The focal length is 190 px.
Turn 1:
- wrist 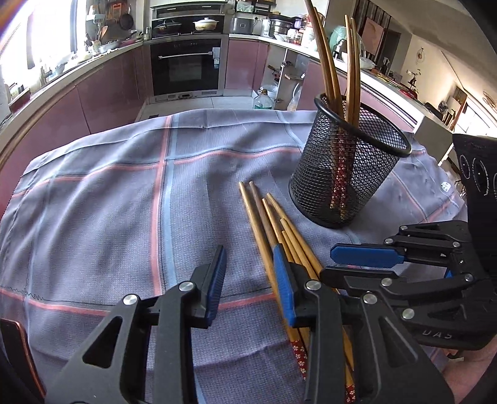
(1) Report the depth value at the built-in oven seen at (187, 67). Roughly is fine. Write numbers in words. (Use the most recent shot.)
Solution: one thousand six hundred forty-four millimetres
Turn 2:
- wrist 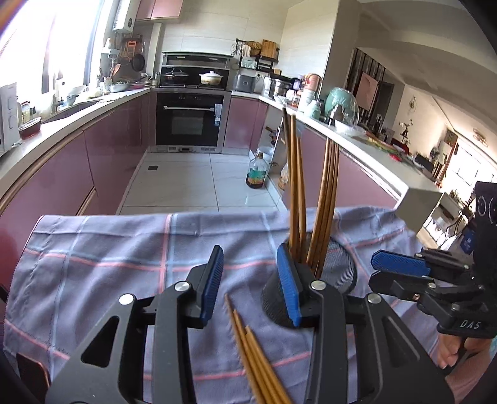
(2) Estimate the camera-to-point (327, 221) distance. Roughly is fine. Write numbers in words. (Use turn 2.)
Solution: one hundred ninety-four millimetres
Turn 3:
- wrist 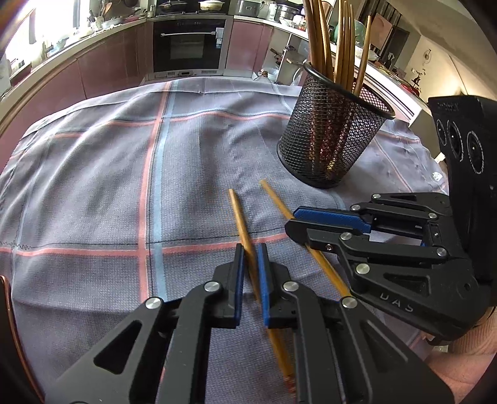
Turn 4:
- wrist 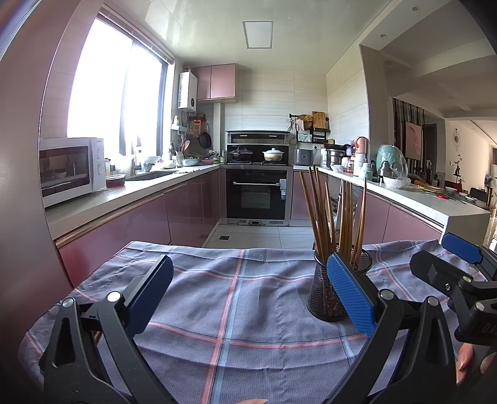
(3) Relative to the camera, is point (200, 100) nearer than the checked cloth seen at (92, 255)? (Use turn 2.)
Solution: nope
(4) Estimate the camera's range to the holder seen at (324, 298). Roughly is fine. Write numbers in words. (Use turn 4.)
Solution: two hundred thirty-four millimetres
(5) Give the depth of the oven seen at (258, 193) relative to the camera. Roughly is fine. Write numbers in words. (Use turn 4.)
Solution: two thousand four hundred forty-four millimetres
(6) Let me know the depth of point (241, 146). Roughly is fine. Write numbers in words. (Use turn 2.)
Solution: two thousand three hundred fifty-four millimetres
